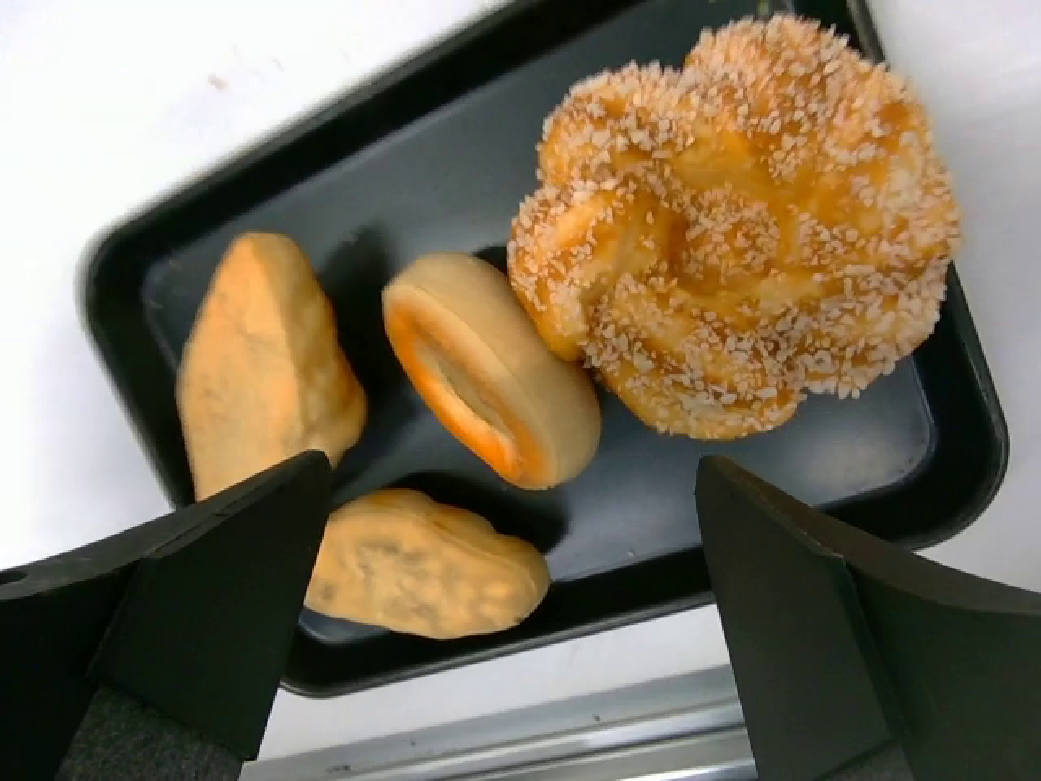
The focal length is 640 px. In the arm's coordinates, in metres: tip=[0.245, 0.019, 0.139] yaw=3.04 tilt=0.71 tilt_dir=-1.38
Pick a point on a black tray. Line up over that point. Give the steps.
Black tray: pixel (417, 163)
Spot straight below the gripper: (561, 412)
Gap right in the image ≈ -0.075 m
Gap up in the image ≈ 0.087 m
Image right, in the arm's axes = (cos(yaw), sin(yaw)) = (cos(3.04), sin(3.04)) = (-0.995, 0.101)
Image up, in the arm's axes = (-sin(yaw), cos(yaw)) = (-0.101, -0.995)
Move = gap right · image right + gap up · image up = -0.075 · (-0.995, 0.101) + 0.087 · (-0.101, -0.995) = (0.066, -0.094) m
Goal = tip + move = (0.245, 0.019) + (0.066, -0.094) = (0.311, -0.075) m
Distance to move = √(0.066² + (-0.094)²) = 0.115 m
Lined up before the move (within 0.02 m)? 0.115 ≥ 0.02, so no
